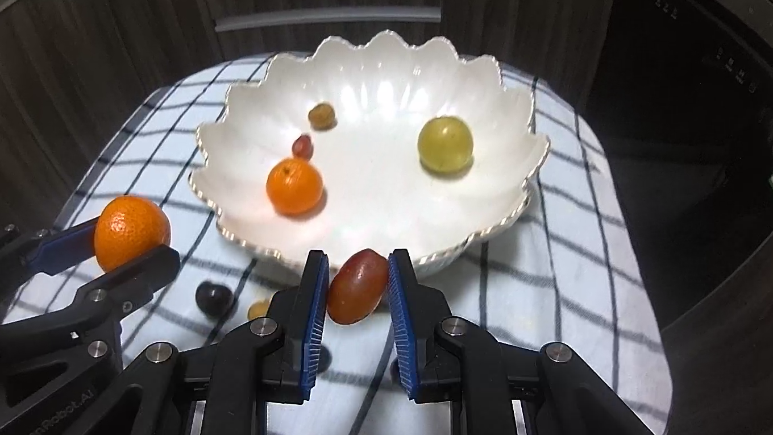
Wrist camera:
- Given the location of the small red tomato at column 357, row 288, what camera-frame translation (left/right, up/down, forward/back) would bring the scalloped white bowl at column 385, row 87 to it? Give it in m. Use signs: + is right and down and forward.
= [-0.031, 0.124, -0.261]
- Which horizontal direction does the small red tomato at column 357, row 288 take toward the blueberry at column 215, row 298 in this image, right or left?
= left
- Relative to the scalloped white bowl at column 385, row 87, is the blueberry farther from or closer to the camera?
= closer
- The gripper's maximum opening is 0.007m. Is the small red tomato at column 357, row 288 too wide to go between the fingers? True or false?
= true
